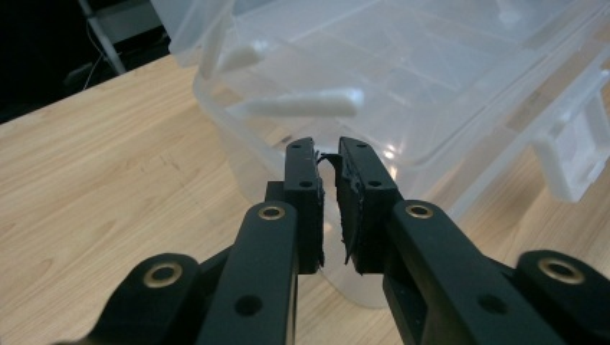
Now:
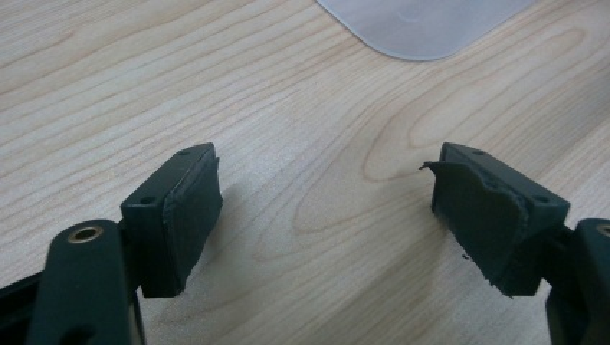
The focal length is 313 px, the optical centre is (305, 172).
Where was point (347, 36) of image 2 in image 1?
[332, 289]
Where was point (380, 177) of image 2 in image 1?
out of view
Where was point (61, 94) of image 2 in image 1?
out of view
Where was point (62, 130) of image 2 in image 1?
out of view
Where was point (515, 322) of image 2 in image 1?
out of view
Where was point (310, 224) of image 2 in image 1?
out of view
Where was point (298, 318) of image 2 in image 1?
out of view
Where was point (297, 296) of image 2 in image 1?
out of view
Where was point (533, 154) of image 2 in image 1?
out of view
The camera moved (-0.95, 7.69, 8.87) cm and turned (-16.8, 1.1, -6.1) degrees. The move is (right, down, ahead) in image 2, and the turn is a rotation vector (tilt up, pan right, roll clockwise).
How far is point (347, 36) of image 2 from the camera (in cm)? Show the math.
Match in image 1: (332, 289)
Lens distortion: small
Corrected for the turn = (332, 289) rotated by (16.8, -1.1, 6.1) degrees = (317, 194)
Parallax in y = 194 - 36 = 158 px
Pixels from centre = 194 - 172 = 22 px
Depth = (focal length * move down - pixels from centre * move ahead) / parallax = (313 * 7.69 - 22 * 8.87) / 158 = (2406.97 - 195.14) / 158 = 2211.83 / 158 = 14.0 cm
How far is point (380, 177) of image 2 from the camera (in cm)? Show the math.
Match in image 1: out of view, so can't triangulate
Estimated depth: about 11.1 cm
